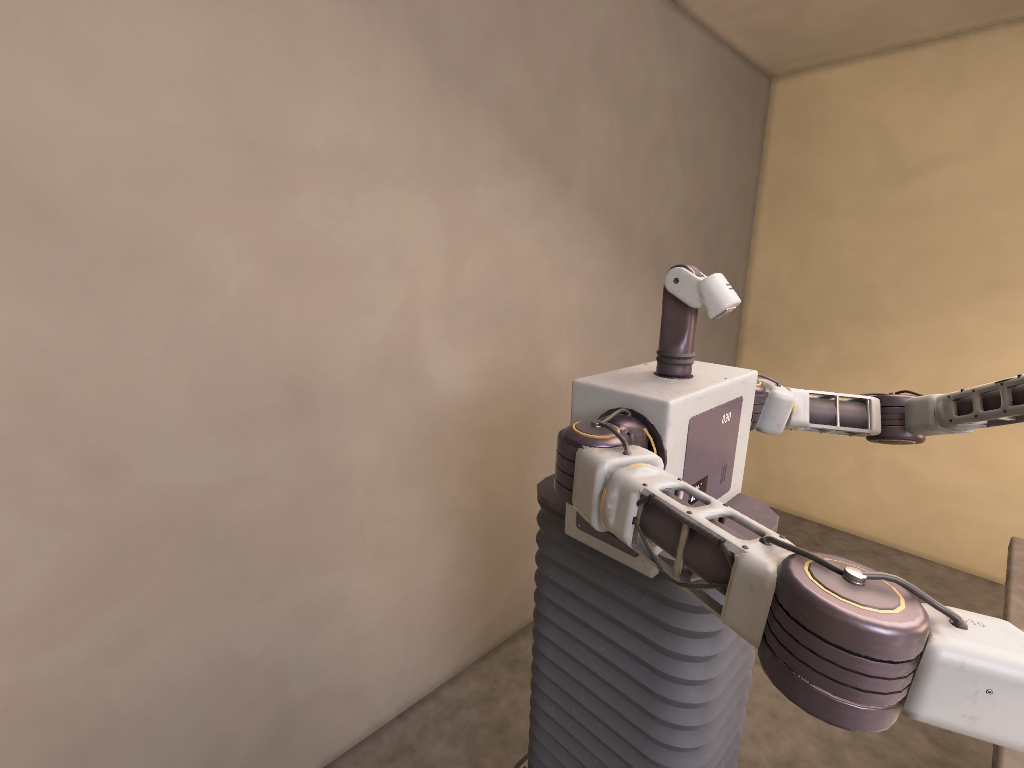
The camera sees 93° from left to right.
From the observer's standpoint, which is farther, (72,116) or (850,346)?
(850,346)

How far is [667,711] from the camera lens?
0.82 metres

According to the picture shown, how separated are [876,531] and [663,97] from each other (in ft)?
8.96

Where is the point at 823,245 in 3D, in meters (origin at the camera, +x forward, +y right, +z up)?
(2.885, 1.841, 0.819)

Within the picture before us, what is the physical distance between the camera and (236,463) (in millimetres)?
1218

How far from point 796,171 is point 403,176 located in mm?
2623

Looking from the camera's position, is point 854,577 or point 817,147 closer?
point 854,577

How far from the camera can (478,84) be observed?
4.955 ft

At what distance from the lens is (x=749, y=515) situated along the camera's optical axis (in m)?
0.90

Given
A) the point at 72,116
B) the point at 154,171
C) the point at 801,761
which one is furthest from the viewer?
the point at 801,761

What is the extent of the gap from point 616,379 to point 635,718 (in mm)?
601

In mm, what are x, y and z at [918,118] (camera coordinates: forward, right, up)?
(2504, 2085, 1362)

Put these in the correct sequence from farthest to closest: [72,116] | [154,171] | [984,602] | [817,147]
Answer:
[817,147]
[984,602]
[154,171]
[72,116]

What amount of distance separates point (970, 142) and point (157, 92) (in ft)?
10.90

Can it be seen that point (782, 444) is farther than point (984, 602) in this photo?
Yes

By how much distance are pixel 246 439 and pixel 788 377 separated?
3.10 m

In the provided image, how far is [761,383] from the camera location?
1.04 metres

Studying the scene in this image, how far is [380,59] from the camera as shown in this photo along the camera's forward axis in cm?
128.6

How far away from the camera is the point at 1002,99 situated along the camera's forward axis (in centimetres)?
228.6

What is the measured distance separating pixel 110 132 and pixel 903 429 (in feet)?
5.58

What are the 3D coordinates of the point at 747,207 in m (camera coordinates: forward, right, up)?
(3.033, 1.463, 1.097)

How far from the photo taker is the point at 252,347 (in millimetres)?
1196

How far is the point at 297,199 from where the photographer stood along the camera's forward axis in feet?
3.96
